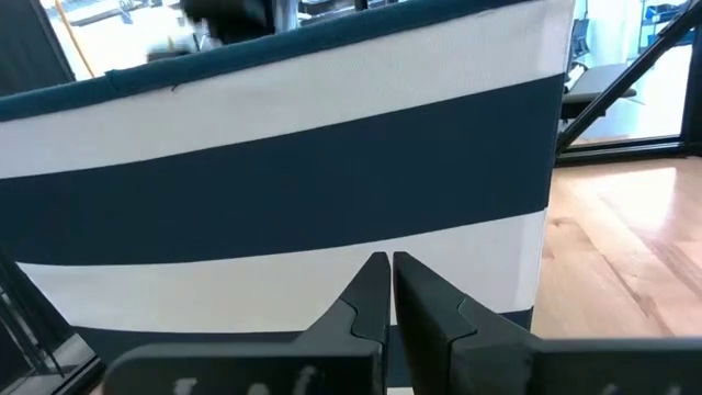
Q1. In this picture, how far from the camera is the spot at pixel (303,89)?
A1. 5.7 inches

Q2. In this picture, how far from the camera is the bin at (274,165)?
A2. 6.5 inches

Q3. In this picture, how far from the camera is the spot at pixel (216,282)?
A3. 8.3 inches

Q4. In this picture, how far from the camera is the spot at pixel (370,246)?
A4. 7.3 inches

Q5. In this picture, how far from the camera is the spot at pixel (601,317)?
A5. 11.9 inches

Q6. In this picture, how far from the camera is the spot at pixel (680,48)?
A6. 21.7 inches

